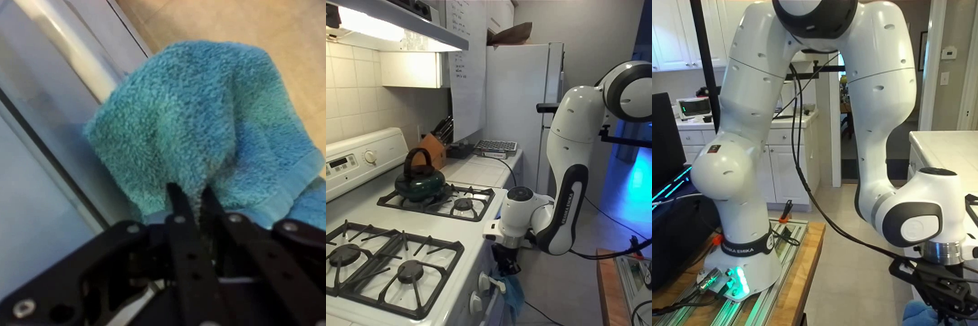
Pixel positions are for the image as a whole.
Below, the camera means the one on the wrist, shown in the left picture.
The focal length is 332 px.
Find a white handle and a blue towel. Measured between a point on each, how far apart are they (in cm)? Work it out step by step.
White handle: at (66, 44), depth ≈ 16.8 cm
Blue towel: at (200, 118), depth ≈ 15.7 cm
Difference in the image plane ≈ 7.6 cm
Depth difference = 16.8 − 15.7 = 1.1 cm
Straight-line distance = √(difference in the image plane² + depth difference²) = √(7.6² + 1.1²) = 7.7 cm
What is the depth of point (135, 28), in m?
0.87
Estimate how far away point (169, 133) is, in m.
0.15
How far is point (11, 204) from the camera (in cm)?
12.9
